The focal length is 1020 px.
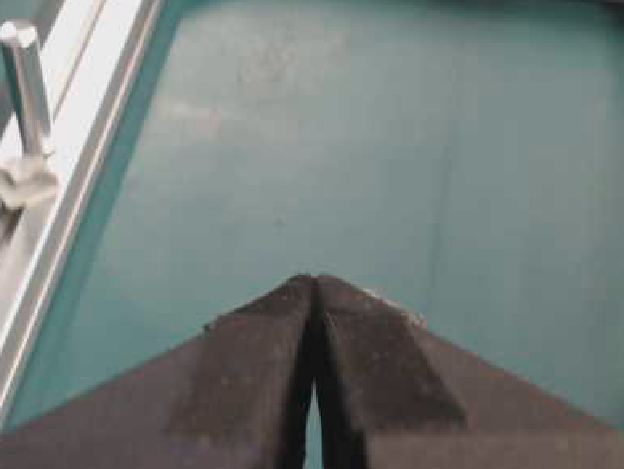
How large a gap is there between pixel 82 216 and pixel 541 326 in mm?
174

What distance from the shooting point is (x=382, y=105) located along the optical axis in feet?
1.410

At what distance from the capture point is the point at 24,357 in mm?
338

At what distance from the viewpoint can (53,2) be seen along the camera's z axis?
0.460 m

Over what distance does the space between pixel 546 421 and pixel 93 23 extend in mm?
370

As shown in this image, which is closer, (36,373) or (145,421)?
(145,421)

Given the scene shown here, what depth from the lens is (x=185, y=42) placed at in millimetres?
447

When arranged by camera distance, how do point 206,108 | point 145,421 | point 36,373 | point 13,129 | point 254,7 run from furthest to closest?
point 254,7 > point 206,108 > point 13,129 > point 36,373 > point 145,421

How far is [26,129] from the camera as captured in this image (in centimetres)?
35.1

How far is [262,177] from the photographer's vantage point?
1.318ft

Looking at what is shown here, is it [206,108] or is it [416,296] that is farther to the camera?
[206,108]

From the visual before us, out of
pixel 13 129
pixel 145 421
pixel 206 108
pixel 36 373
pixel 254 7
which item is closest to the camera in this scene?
pixel 145 421

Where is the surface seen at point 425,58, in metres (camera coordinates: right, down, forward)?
(0.049, -0.076, 0.448)

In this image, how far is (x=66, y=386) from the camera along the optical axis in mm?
340

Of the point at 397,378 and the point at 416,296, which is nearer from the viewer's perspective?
the point at 397,378

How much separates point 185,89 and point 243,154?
0.146ft

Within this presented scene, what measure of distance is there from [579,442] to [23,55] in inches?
11.09

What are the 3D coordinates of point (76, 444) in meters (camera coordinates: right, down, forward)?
(-0.019, 0.017, 0.081)

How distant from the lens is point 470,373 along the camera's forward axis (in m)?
0.098

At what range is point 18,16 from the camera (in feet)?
1.486

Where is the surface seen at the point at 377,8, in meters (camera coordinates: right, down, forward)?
(0.030, -0.102, 0.467)

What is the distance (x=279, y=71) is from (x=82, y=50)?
83 mm
